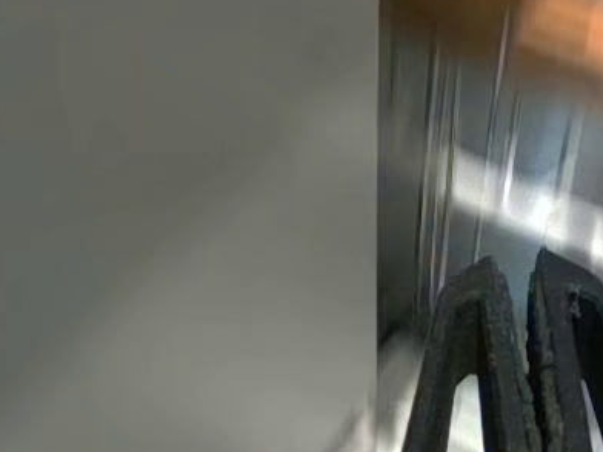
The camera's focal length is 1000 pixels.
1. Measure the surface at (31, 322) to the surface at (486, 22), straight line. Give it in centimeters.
31.8
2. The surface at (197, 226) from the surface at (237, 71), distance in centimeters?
4.7
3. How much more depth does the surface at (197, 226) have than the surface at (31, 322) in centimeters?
4.9
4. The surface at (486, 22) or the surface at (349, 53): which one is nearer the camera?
surface at (349, 53)
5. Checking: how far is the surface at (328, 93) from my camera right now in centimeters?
33.8
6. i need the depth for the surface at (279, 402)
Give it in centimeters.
40.5
